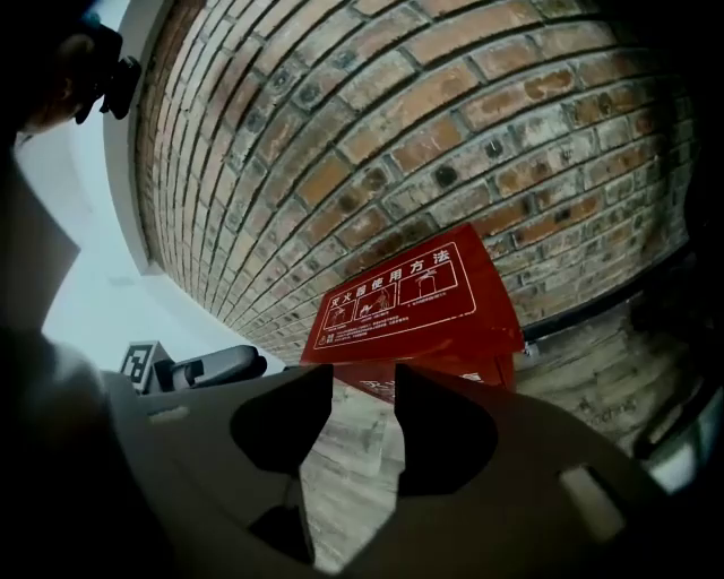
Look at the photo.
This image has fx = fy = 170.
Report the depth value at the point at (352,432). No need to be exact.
66 cm
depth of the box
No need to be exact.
23 cm
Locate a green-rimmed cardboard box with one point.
I don't see any green-rimmed cardboard box in this image.
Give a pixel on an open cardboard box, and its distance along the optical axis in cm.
I don't see any open cardboard box in this image.
